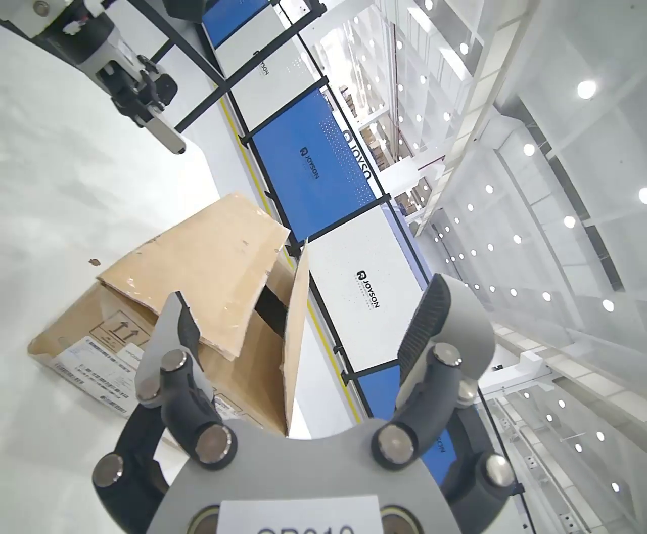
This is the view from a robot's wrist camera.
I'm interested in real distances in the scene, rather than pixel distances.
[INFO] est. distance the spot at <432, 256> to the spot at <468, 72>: 4.18 m.
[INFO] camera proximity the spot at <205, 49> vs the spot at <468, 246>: The spot at <205, 49>.
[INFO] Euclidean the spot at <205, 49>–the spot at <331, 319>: 2.30 m.
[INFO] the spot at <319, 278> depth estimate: 2.62 m.
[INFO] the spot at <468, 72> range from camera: 3.74 m.
